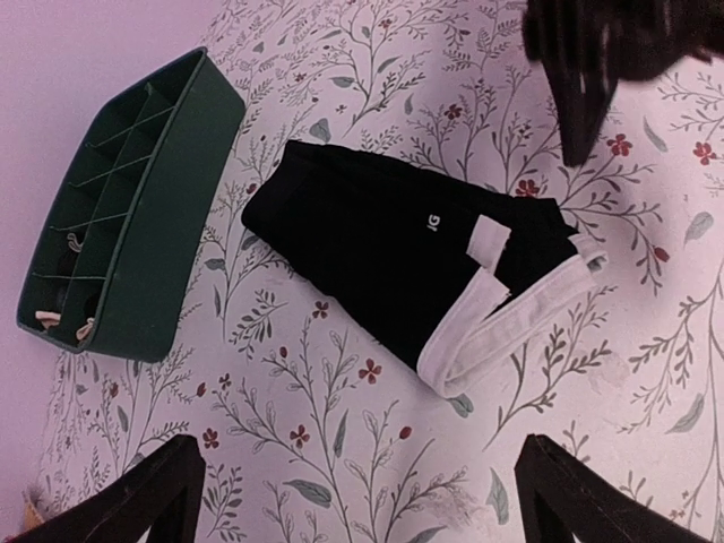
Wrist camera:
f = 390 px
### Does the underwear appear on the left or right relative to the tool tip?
right

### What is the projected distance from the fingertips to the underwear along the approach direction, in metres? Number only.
0.120

